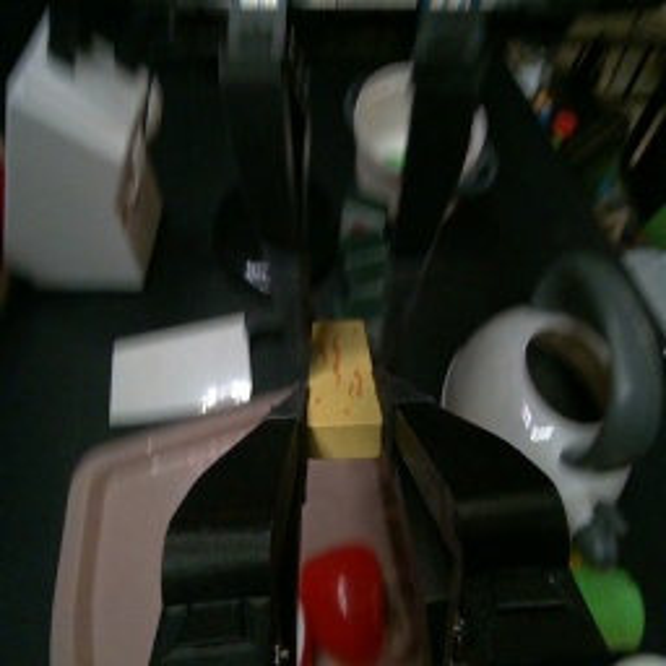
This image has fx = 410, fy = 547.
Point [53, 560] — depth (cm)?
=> 26
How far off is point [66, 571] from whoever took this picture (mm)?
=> 249
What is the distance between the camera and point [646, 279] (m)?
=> 0.59
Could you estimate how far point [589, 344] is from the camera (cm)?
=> 27
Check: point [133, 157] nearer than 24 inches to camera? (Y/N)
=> Y.
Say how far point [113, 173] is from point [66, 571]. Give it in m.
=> 0.19
